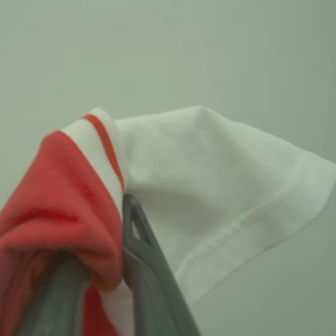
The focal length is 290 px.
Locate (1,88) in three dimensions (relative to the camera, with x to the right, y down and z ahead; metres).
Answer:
(-0.242, -0.119, 0.393)

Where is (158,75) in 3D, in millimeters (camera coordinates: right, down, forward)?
(-16, -136, 437)

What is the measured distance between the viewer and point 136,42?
43.4cm

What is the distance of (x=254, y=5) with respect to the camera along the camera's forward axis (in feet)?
1.530

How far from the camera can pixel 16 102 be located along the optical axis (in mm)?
396

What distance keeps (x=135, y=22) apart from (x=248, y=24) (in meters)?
0.168

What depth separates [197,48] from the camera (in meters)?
0.449

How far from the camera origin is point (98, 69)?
42.1 cm

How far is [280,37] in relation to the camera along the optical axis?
1.544 ft

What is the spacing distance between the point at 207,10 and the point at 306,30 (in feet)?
0.500

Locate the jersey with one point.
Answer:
[61, 196]

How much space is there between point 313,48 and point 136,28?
26.7 cm

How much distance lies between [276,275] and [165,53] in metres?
0.381

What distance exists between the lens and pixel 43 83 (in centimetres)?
40.5

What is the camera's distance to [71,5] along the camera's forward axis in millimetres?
419
